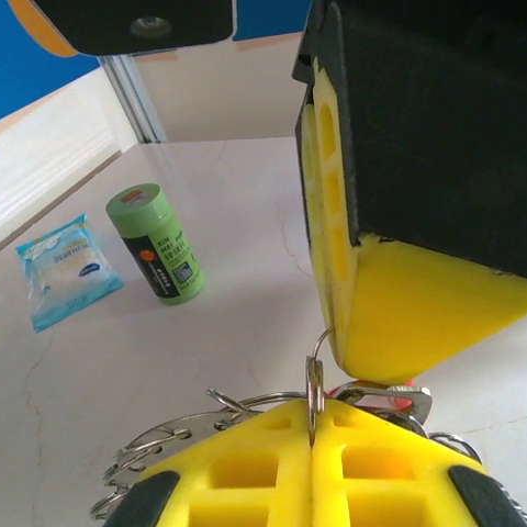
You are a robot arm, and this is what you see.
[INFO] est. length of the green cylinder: 11.4 centimeters
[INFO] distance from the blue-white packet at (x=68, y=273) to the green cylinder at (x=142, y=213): 18.2 centimeters
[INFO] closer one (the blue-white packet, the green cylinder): the green cylinder
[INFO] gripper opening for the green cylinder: 4.8 centimeters
